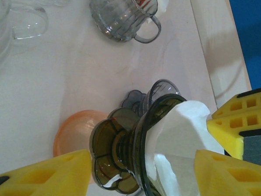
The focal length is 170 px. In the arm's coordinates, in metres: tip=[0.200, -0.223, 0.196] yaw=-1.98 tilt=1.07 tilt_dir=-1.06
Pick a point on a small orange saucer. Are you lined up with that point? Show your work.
Small orange saucer: pixel (72, 129)
Spot straight below the gripper: (34, 155)
Offset right in the image ≈ 0.042 m
Offset up in the image ≈ 0.034 m
Image right, in the arm's axes = (cos(yaw), sin(yaw)) = (cos(-1.98), sin(-1.98)) = (-0.398, -0.917)
Image up, in the arm's axes = (-sin(yaw), cos(yaw)) = (0.917, -0.398)
Move = offset right * image right + offset up * image up = 0.042 * (-0.398, -0.917) + 0.034 * (0.917, -0.398) = (0.014, -0.052) m
New position = tip + move = (0.200, -0.223) + (0.014, -0.052) = (0.214, -0.275) m
Distance to move = sqrt(0.014^2 + (-0.052)^2) = 0.054 m
Lined up (within 0.02 m)? 0.054 >= 0.02, so no
